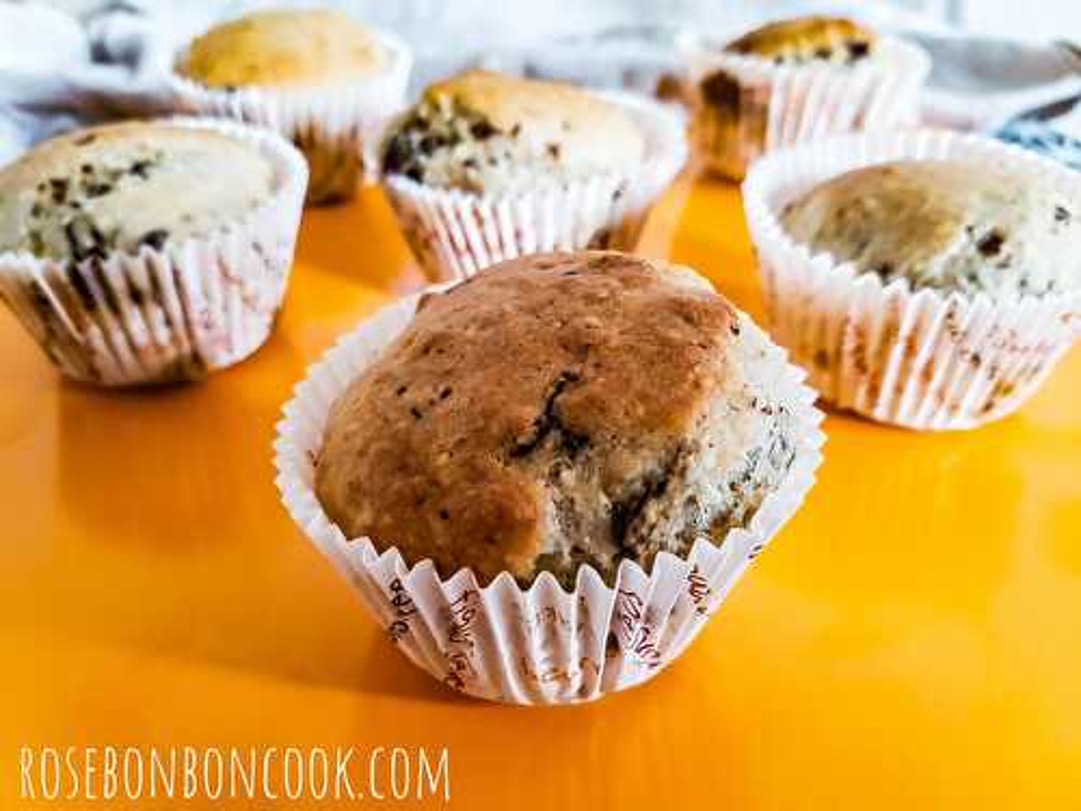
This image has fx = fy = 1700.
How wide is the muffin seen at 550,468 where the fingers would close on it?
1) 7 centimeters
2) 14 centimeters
1
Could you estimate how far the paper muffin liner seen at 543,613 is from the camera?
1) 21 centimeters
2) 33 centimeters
1
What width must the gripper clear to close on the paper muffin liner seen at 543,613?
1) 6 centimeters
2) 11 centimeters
1
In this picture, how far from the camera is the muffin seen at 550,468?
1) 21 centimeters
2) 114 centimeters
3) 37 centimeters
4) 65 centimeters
1
